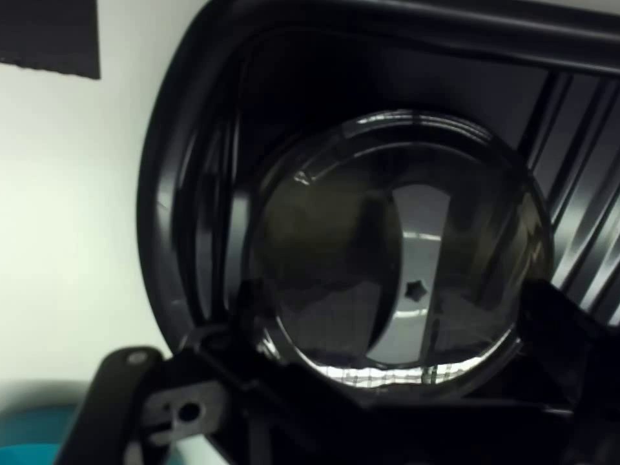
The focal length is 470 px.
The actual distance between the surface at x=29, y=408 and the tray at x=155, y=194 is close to one hundred fifty-nine millimetres.
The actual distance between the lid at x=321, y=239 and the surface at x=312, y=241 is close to three millimetres.
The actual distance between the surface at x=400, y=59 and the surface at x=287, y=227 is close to sixty-three millimetres.
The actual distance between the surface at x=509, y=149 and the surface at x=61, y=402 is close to two hundred twenty-eight millimetres.
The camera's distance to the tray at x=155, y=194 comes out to one hundred forty-one millimetres.
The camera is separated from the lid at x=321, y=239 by one hundred fifty-eight millimetres.
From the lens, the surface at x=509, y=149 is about one hundred fifty-seven millimetres away.
